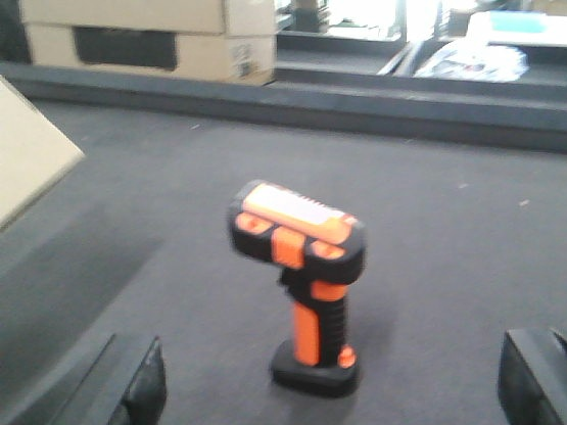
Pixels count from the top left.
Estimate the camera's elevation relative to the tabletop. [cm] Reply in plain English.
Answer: The camera is at 36.8 cm.
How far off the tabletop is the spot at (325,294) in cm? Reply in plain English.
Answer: It's 11.2 cm up.
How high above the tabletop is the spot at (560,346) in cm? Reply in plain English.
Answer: Its height is 29.4 cm.
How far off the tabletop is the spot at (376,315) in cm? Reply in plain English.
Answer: Its height is 0.0 cm.
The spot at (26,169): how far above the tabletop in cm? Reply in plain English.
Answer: It's 17.0 cm up.
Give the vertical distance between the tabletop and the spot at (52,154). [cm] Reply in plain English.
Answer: Its height is 17.2 cm.
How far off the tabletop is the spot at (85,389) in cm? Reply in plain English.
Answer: Its height is 29.8 cm.
